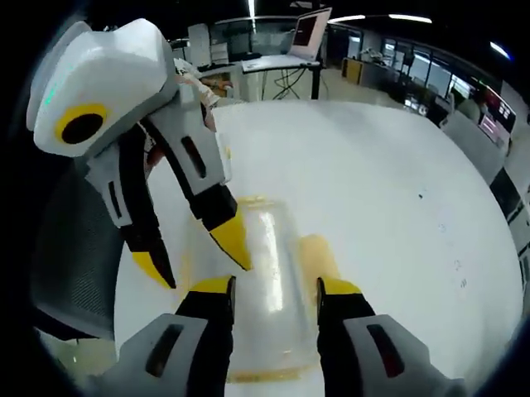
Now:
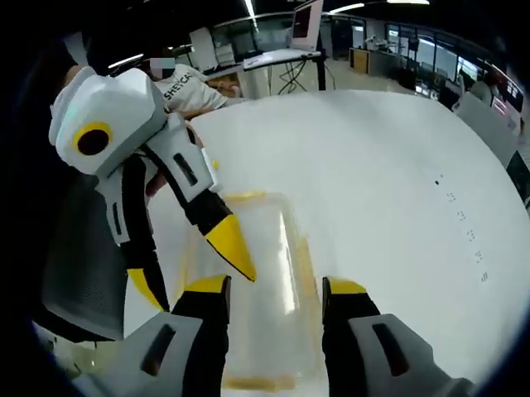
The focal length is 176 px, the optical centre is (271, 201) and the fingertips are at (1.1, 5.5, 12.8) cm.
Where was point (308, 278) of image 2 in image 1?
[303, 278]
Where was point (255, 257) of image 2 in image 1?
[252, 258]
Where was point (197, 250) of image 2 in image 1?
[200, 247]
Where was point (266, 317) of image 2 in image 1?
[262, 314]
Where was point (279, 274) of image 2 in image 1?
[275, 274]
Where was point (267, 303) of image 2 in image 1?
[263, 301]
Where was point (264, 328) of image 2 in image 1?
[260, 325]
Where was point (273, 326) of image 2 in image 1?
[268, 323]
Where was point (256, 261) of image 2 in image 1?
[253, 262]
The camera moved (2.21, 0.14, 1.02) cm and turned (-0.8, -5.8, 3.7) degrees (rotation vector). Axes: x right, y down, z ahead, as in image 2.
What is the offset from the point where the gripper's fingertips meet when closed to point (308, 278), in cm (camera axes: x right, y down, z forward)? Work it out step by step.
Same point in image 1: (303, 278)
Lens distortion: small
With the camera's turn undone = (303, 278) rotated by (0.8, 5.8, -3.7) degrees = (327, 274)
Parallax in x = 327 − 308 = 19 px
Pixels from centre = 327 − 271 = 56 px
Depth = (focal length × move right − pixels from centre × move ahead) ÷ parallax = (176 × 2.21 − 56 × 1.02) ÷ 19 = (388.96 − 57.12) ÷ 19 = 331.84 ÷ 19 = 17.5 cm
Right of the camera ≈ 4.0 cm
Down from the camera ≈ 8.4 cm
Offset = (right, down, depth) − fingertips = (4.0, 8.4, 17.5) − (1.1, 5.5, 12.8) = (2.9, 2.9, 4.7) cm
Would the fingertips close on that exact spot? no
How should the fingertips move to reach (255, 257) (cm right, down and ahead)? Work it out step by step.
Same point in image 1: (252, 258)
Lens distortion: small
With the camera's turn undone = (252, 258) rotated by (0.8, 5.8, -3.7) degrees = (274, 256)
Parallax in x = 274 − 255 = 19 px
Pixels from centre = 274 − 271 = 3 px
Depth = (focal length × move right − pixels from centre × move ahead) ÷ parallax = (176 × 2.21 − 3 × 1.02) ÷ 19 = (388.96 − 3.06) ÷ 19 = 385.9 ÷ 19 = 20.3 cm
Right of the camera ≈ -1.9 cm
Down from the camera ≈ 6.8 cm
Offset = (right, down, depth) − fingertips = (-1.9, 6.8, 20.3) − (1.1, 5.5, 12.8) = (-3.0, 1.3, 7.5) cm
Would the fingertips close on that exact spot? no
